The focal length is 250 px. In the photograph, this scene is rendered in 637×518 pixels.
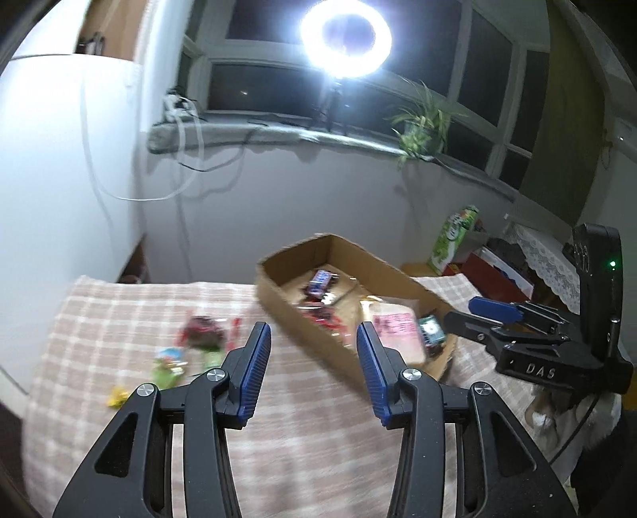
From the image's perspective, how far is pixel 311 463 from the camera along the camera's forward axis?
0.18m

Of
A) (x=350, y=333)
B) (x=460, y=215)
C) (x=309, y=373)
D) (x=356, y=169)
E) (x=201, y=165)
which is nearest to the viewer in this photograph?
(x=309, y=373)

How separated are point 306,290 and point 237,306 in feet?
0.33

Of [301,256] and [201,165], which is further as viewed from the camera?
[201,165]

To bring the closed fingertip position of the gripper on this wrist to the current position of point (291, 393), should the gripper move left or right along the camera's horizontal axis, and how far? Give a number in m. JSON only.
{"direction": "left", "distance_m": 0.025}

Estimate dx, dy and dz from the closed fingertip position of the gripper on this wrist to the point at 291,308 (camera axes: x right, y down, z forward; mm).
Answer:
(-25, 15, 144)

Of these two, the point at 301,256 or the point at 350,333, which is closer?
the point at 350,333

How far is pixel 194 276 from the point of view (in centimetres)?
78.6

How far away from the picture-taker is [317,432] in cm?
20.9

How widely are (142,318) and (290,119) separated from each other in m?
1.30

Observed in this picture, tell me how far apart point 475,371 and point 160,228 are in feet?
2.83

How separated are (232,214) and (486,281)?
907mm

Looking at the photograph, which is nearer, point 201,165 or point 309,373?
point 309,373

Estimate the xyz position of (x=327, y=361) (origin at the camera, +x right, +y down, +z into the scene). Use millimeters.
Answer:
(16, 116, 281)

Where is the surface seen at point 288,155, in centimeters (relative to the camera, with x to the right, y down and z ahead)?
(-7.1, -30.4, 63.0)

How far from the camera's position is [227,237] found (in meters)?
0.73

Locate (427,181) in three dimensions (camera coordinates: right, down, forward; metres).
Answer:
(0.405, -0.298, 0.773)

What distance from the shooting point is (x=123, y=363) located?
8.26 inches

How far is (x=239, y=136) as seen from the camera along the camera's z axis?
0.56m

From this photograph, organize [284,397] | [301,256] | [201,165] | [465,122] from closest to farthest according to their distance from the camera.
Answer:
[284,397] < [301,256] < [201,165] < [465,122]

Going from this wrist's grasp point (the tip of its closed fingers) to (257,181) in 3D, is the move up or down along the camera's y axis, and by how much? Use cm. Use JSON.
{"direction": "up", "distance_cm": 27.2}

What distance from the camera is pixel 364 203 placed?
2.538ft

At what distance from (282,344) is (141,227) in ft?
2.04

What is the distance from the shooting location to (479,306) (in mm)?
194

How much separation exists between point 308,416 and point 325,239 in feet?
0.91

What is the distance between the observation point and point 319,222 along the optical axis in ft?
2.56

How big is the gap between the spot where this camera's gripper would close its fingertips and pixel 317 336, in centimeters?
13.9
